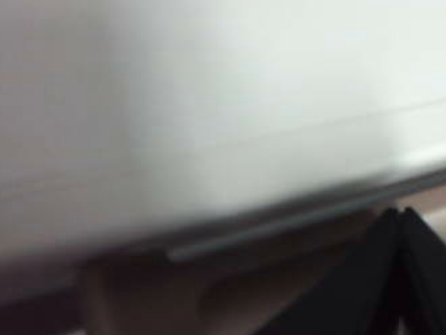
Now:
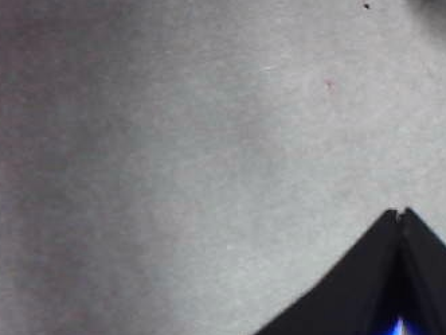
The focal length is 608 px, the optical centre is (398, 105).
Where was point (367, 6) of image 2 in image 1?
out of view
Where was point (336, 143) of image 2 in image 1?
out of view
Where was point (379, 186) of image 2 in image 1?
out of view
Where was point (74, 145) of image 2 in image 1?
out of view
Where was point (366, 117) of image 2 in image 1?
out of view
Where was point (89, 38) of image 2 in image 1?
out of view
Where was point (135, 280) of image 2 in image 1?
out of view
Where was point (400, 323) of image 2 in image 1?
on the gripper
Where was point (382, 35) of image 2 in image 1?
out of view
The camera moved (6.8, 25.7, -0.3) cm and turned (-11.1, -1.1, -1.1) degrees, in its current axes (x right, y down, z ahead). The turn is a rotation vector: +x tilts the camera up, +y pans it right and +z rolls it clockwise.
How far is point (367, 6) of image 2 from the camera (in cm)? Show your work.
Match in image 1: out of view, so can't triangulate
Estimated depth ≈ 33.0 cm
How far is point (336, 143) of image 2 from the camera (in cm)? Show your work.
Match in image 1: out of view, so can't triangulate
Estimated depth ≈ 30.4 cm
